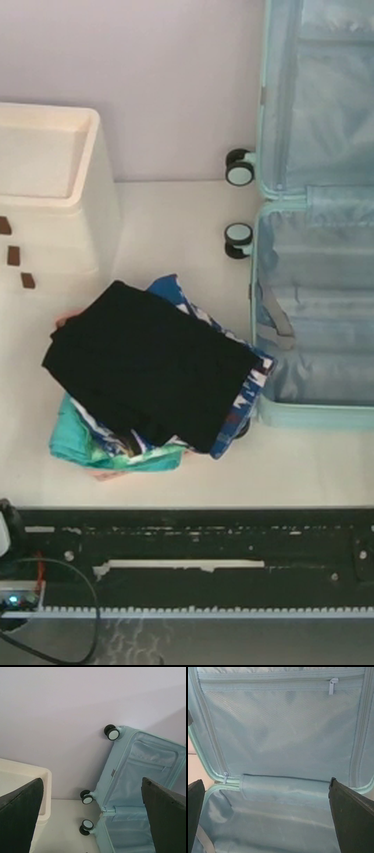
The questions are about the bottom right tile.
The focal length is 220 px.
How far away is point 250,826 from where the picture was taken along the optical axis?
24.56 inches

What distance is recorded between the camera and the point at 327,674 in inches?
14.88

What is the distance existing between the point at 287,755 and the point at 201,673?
0.25m

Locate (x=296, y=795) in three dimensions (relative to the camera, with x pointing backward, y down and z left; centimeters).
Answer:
(-54.6, 8.8, -3.8)

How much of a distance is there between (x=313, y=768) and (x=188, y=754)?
1.729ft

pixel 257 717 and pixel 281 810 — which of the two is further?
pixel 281 810

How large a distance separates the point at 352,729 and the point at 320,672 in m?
0.12

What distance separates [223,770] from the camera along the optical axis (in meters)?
0.59

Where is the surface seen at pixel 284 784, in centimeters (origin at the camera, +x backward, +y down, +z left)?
(-54.9, 6.1, -0.7)

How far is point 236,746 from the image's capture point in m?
0.52

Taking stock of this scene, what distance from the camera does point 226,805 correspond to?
0.64 m

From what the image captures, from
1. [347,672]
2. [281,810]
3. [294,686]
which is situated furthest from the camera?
[281,810]

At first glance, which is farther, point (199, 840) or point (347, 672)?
point (199, 840)

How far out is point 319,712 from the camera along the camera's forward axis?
0.42 meters

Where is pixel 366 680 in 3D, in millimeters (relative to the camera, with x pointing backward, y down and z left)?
(-367, -130, -140)

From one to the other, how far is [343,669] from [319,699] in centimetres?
6.5

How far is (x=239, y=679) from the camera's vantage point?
41.5 centimetres

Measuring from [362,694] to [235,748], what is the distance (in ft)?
0.99

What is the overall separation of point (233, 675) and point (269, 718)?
109 mm

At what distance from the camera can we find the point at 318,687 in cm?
39.5

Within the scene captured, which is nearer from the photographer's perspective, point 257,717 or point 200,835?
point 257,717

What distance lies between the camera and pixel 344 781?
0.53 meters

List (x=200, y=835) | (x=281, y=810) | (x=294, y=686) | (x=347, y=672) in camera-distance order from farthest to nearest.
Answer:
(x=281, y=810) > (x=200, y=835) > (x=294, y=686) > (x=347, y=672)
